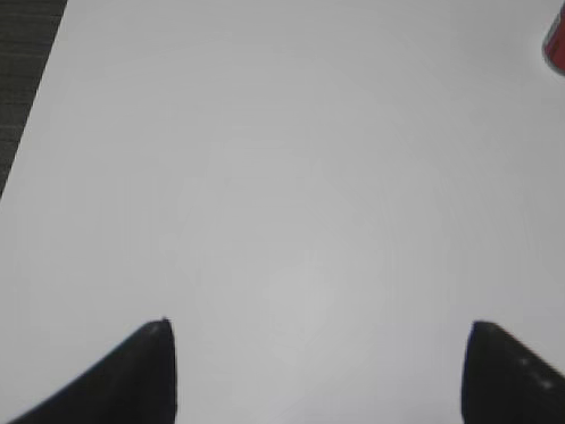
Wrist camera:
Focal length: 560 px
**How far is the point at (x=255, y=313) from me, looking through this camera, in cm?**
Maybe 40.8 cm.

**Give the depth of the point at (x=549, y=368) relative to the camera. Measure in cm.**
I'd say 9.5 cm.

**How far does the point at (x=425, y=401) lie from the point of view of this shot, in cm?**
I'd say 37.4 cm.

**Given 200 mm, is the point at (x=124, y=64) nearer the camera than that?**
Nope.

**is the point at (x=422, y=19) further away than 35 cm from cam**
Yep.

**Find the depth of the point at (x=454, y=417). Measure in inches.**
Somewhere near 14.5 in.

